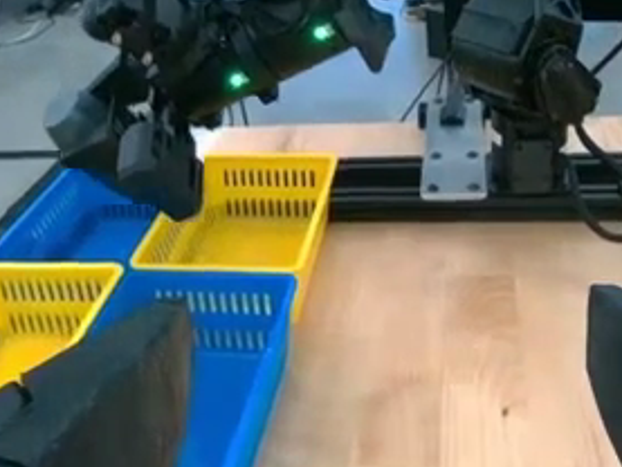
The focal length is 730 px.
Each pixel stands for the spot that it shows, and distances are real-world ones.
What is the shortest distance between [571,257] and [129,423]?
0.47m

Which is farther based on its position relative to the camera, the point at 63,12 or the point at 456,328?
the point at 63,12

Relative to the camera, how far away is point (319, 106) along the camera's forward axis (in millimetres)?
2705

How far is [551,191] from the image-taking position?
1.799 feet

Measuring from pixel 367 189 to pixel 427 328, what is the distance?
15.6cm

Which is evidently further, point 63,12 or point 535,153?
point 63,12

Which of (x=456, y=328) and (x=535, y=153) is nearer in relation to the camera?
(x=456, y=328)

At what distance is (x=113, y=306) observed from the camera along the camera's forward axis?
0.44 meters

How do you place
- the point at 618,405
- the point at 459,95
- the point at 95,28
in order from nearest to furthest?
1. the point at 618,405
2. the point at 95,28
3. the point at 459,95

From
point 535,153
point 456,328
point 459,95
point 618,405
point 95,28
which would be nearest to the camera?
point 618,405

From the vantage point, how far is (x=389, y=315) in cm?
48.0

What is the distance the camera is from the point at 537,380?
0.42 meters

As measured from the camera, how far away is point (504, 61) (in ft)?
1.51

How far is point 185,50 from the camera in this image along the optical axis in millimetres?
400

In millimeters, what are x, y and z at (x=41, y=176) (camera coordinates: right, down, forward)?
(-946, -203, 2552)

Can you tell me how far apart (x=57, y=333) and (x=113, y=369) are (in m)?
0.44

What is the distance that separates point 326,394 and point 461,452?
8.5 centimetres

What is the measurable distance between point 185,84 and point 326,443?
21.5cm

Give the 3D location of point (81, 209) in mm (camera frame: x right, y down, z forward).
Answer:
(-188, -20, 599)

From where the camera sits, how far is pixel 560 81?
474 mm

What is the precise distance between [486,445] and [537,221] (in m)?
0.22

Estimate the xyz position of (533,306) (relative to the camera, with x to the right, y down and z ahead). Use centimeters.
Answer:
(14.4, 4.7, 47.2)

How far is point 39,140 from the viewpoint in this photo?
2811mm
